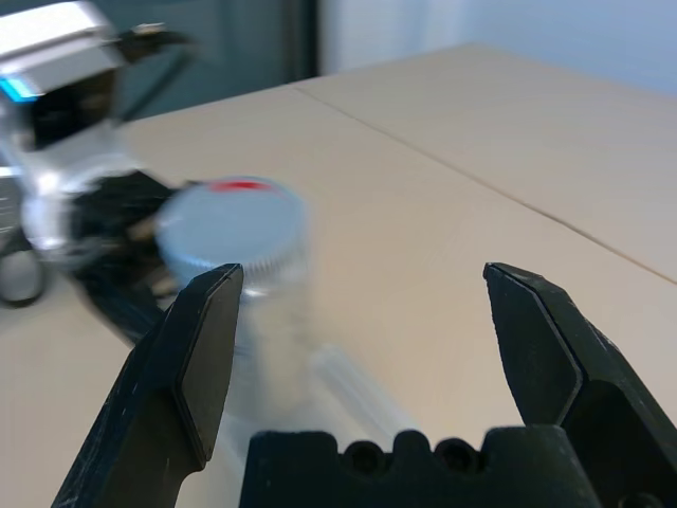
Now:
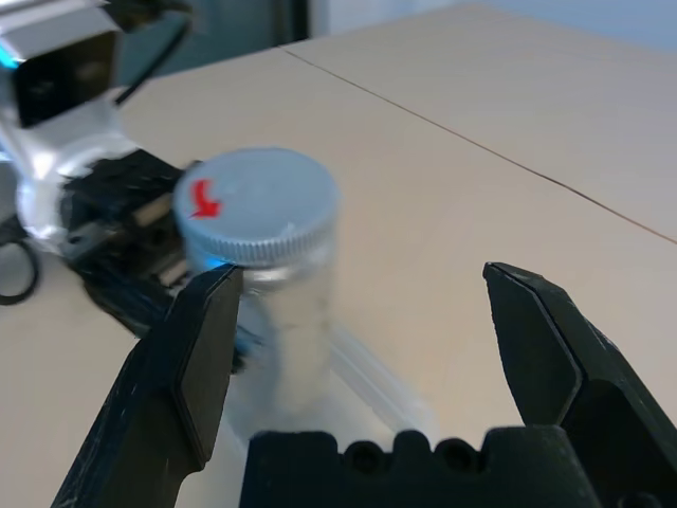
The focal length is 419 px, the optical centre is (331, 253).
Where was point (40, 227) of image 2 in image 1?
[45, 232]
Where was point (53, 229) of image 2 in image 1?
[57, 234]
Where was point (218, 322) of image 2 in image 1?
on the gripper
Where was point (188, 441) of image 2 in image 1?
on the gripper
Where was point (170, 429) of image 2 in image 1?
on the gripper
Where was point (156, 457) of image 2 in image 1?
on the gripper
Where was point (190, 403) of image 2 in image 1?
on the gripper
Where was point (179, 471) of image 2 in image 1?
on the gripper
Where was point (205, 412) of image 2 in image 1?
on the gripper
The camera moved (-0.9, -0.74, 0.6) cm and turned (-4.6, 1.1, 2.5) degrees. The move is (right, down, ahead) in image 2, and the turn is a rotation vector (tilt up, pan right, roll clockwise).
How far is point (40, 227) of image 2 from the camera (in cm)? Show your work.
Same point in image 1: (45, 232)
Lens distortion: small
Without the rotation = (45, 232) rotated by (4.6, -1.1, -2.5) degrees = (30, 211)
Disparity in y = 211 - 227 = -16 px
Pixels from centre = 211 - 253 = -42 px
Depth = (focal length * move down - pixels from centre * move ahead) / disparity = (419 * (-0.74) - (-42) * 0.6) / (-16) = (-310.06 - (-25.2)) / (-16) = -284.86 / (-16) = 17.8 cm
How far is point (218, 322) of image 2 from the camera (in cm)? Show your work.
Same point in image 1: it moves with the camera, so can't triangulate
Depth by eye ≈ 9.8 cm
